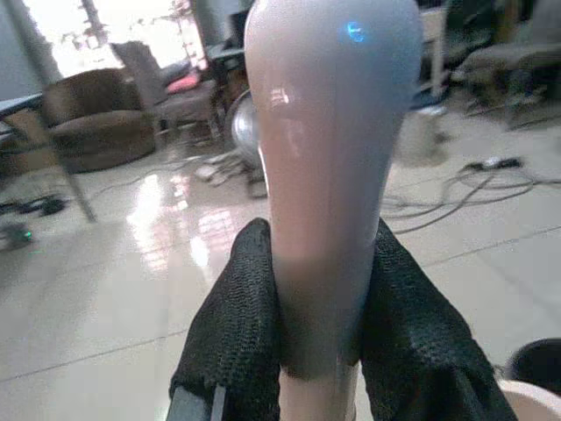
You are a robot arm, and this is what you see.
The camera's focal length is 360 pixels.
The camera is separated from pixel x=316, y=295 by 6.5cm.
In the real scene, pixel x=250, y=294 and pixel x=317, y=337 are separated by 1.8cm, point to point.
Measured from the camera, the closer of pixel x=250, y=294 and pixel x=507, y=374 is pixel x=250, y=294.
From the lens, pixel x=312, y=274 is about 6.3cm away.
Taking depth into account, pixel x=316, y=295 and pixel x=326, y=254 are 0.9cm apart.
